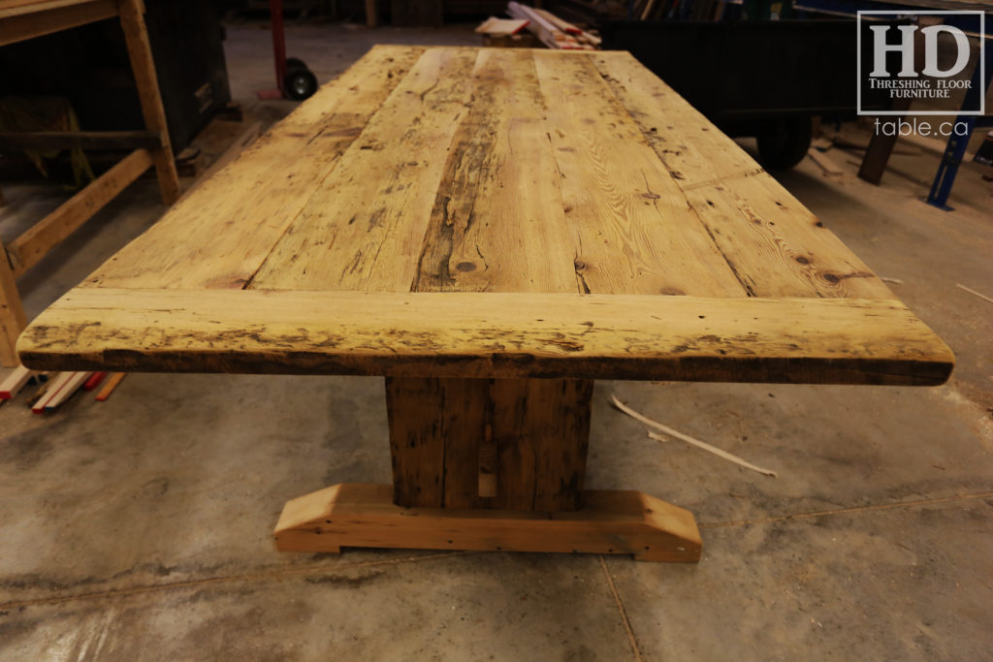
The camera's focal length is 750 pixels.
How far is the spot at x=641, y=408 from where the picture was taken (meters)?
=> 1.523
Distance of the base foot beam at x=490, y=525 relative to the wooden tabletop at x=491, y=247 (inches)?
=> 18.8
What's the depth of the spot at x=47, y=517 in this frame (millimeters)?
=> 1208
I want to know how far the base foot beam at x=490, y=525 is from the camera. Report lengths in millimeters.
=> 1146
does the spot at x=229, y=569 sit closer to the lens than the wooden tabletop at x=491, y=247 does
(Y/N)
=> N
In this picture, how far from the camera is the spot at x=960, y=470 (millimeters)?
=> 1361
